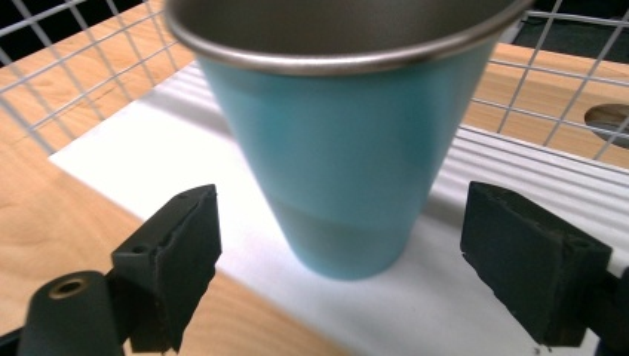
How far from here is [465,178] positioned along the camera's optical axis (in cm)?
20.2

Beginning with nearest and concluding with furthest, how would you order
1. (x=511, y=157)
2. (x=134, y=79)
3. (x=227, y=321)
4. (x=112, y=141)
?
1. (x=227, y=321)
2. (x=511, y=157)
3. (x=112, y=141)
4. (x=134, y=79)

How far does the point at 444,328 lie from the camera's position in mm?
145

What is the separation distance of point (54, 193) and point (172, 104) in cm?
10.9

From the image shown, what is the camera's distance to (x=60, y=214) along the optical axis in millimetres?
209

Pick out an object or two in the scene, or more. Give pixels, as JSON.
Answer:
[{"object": "teal cup", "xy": [337, 149]}]

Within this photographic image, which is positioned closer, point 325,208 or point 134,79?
point 325,208

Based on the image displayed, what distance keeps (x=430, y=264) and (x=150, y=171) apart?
0.190 metres

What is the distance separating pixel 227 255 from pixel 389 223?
0.097 metres

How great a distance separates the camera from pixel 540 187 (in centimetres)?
19.4

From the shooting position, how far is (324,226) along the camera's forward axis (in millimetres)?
119

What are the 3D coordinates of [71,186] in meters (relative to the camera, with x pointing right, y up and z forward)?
(-0.171, -0.006, 0.225)

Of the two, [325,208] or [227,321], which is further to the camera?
[227,321]

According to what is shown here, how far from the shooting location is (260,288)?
163 mm

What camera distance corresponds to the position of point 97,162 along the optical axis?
23.5cm

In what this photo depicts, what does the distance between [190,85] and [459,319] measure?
10.92 inches

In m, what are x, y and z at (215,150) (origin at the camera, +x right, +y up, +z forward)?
(-0.071, 0.020, 0.233)

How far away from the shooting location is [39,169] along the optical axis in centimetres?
23.9
